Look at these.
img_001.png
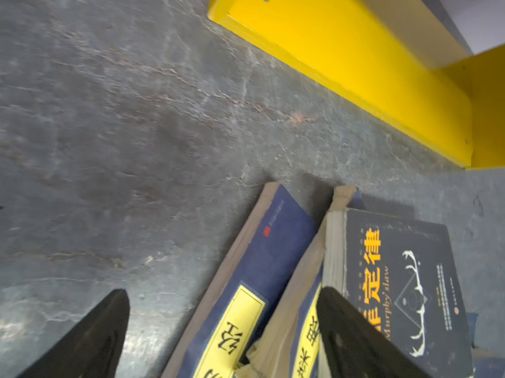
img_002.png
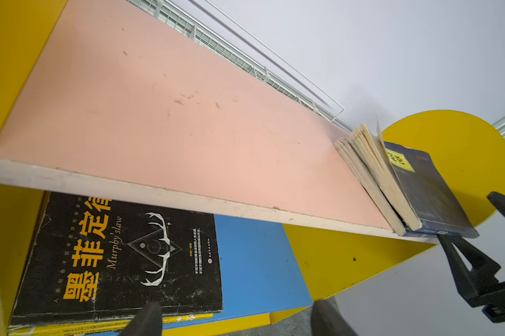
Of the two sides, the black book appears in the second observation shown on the left.
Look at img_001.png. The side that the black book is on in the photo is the right.
